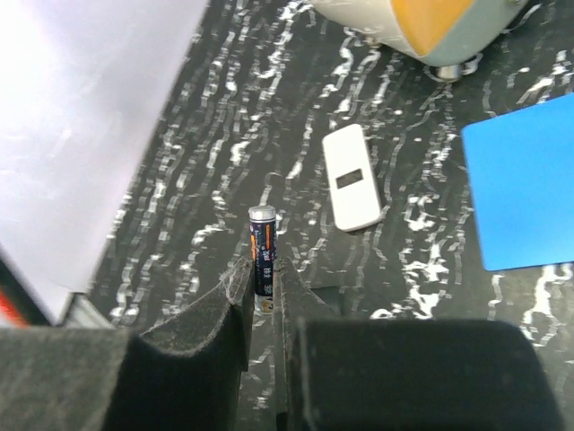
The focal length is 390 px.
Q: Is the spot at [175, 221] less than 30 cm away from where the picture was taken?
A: No
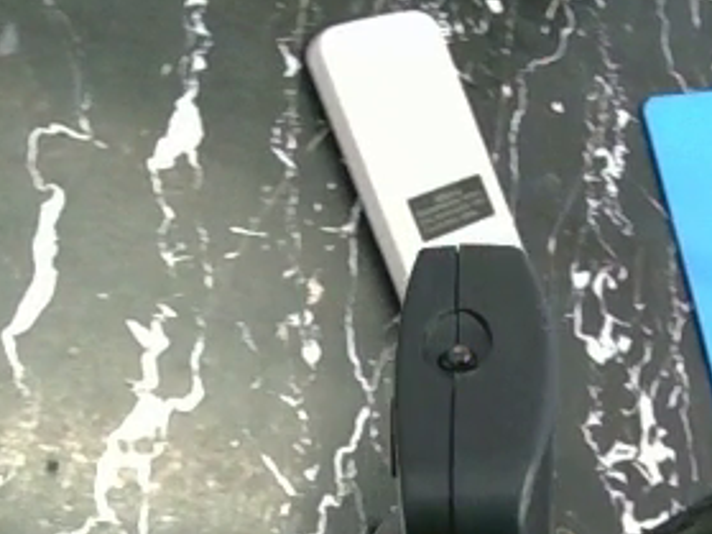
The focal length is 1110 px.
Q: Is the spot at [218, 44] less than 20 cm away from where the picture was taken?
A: No
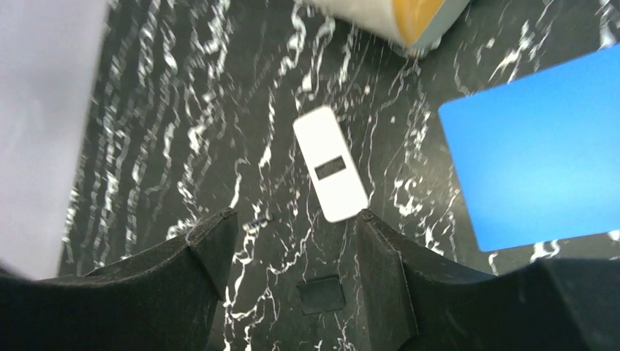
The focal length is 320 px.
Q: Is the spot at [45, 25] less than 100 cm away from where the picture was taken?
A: Yes
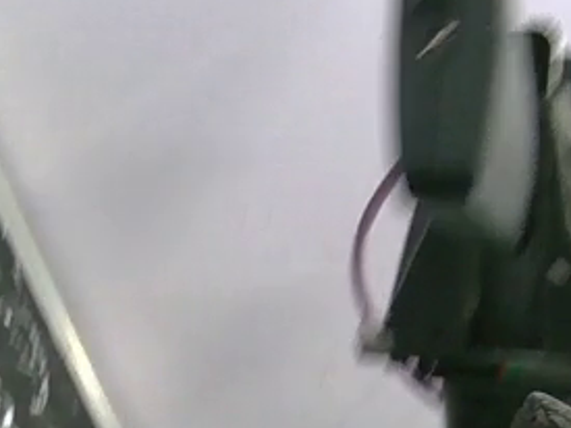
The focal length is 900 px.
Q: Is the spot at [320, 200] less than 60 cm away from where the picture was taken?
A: No
